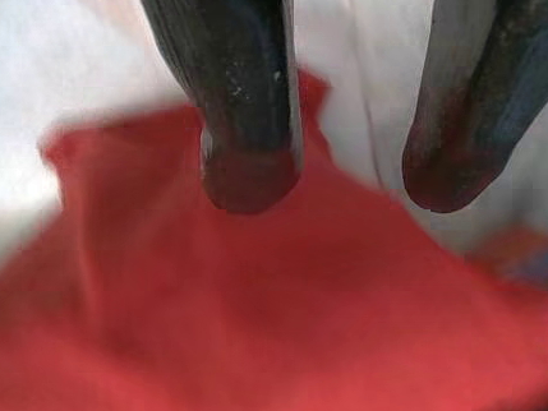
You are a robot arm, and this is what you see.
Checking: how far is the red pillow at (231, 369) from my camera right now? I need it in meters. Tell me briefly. 0.211 metres from the camera.
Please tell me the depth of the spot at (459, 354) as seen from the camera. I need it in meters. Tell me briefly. About 0.218 metres from the camera.
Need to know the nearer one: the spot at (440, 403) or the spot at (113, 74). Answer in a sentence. The closer one is the spot at (440, 403).
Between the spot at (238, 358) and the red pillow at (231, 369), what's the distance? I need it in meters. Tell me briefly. Close to 0.005 metres.
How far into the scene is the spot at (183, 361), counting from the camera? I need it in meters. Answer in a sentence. The depth is 0.213 metres.
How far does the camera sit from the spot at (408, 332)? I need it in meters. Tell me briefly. About 0.219 metres.
